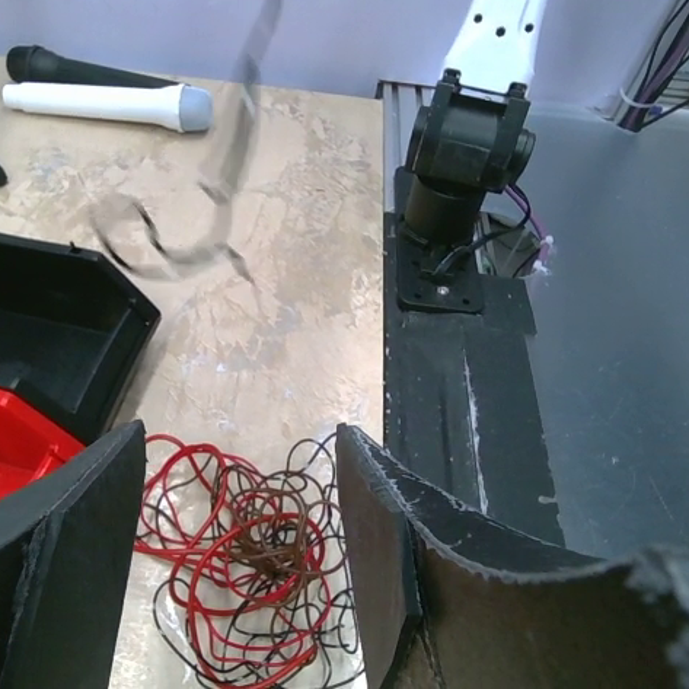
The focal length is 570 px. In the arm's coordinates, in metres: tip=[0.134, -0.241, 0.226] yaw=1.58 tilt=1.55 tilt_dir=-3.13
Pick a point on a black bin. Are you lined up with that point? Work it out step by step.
Black bin: pixel (32, 318)
Where the gripper would land if lowered straight down: (244, 641)
Offset right in the picture ~ -0.173 m
Offset up in the picture ~ 0.230 m
Picture right, in the arm's axes = (cos(yaw), sin(yaw)) = (cos(1.58), sin(1.58)) = (-0.009, 1.000)
Picture up, in the arm's axes = (-sin(yaw), cos(yaw)) = (-1.000, -0.009)
Move = offset right * picture right + offset up * picture up = -0.173 * (-0.009, 1.000) + 0.230 * (-1.000, -0.009) = (-0.228, -0.175) m
Goal = tip + move = (0.134, -0.241) + (-0.228, -0.175) = (-0.094, -0.416) m
Length of the move = sqrt((-0.228)**2 + (-0.175)**2) = 0.287 m
Lined up (within 0.02 m)? 0.287 >= 0.02, so no
